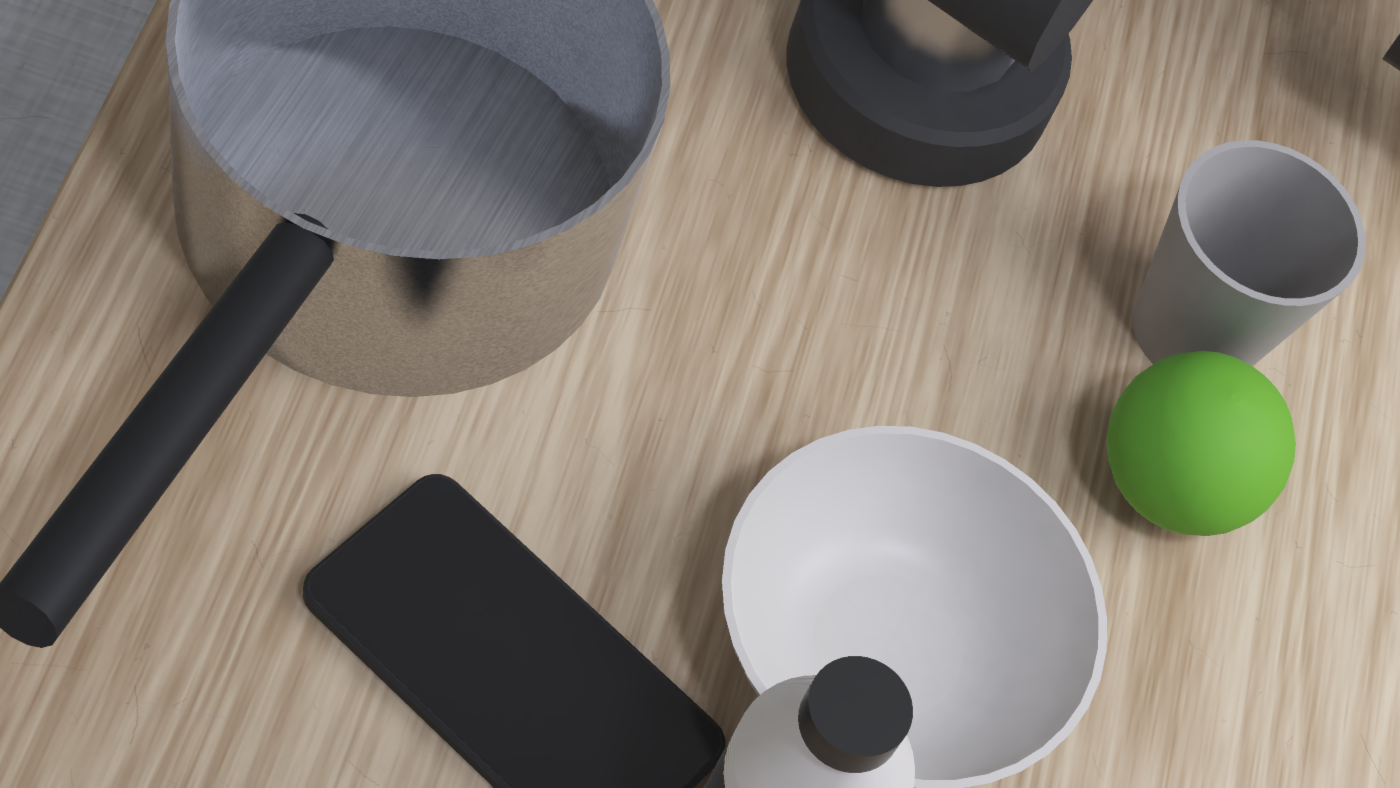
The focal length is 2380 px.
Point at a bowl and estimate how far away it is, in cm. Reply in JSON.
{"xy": [923, 592], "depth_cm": 84.2}
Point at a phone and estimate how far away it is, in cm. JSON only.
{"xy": [504, 652], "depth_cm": 79.6}
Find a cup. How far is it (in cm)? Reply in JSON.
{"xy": [1255, 242], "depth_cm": 91.1}
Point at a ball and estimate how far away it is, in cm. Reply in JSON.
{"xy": [1201, 443], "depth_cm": 82.7}
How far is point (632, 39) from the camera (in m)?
0.851
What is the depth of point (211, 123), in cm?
88.3
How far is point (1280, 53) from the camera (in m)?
1.007
